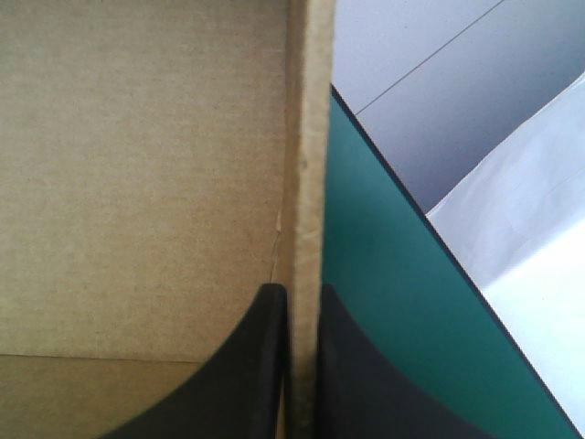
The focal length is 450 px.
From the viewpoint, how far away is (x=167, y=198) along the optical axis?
18.4 cm

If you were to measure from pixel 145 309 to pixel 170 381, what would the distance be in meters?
0.031

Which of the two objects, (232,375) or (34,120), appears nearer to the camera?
(232,375)

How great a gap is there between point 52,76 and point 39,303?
93mm

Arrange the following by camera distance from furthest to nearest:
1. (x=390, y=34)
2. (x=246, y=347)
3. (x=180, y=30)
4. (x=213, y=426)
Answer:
(x=390, y=34) > (x=180, y=30) > (x=246, y=347) > (x=213, y=426)

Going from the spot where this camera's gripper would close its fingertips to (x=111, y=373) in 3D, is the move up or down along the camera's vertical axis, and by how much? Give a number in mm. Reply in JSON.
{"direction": "down", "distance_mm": 41}

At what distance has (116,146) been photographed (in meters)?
0.180

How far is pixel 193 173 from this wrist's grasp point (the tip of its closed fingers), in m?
0.085

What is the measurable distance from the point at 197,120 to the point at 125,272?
7.0cm

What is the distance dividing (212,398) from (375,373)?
2.8 centimetres

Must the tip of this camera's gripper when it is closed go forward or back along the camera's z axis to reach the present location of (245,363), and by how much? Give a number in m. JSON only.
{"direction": "back", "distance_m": 0.042}

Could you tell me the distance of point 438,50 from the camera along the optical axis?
0.434 meters

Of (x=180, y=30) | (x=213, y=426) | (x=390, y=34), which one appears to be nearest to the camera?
(x=213, y=426)

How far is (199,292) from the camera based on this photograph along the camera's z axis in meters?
0.191

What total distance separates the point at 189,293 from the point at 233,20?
11.1cm

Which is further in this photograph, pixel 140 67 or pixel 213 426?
pixel 140 67

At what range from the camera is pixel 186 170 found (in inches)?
7.19

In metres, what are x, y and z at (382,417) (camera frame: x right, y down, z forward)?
(0.013, 0.031, 0.065)

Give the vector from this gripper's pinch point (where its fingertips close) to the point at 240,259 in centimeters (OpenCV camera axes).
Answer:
(-2.3, -0.7, 6.7)

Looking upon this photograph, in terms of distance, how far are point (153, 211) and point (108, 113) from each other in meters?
0.042

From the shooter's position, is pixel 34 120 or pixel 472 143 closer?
pixel 34 120

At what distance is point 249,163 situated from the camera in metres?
0.183

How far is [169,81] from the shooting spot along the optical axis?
177 millimetres

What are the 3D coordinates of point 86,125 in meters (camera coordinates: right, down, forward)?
(-0.081, -0.029, 0.179)

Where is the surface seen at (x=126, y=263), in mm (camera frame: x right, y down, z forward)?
(-69, 27, 189)

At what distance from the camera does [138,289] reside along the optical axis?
0.625ft

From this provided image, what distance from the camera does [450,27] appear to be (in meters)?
0.430
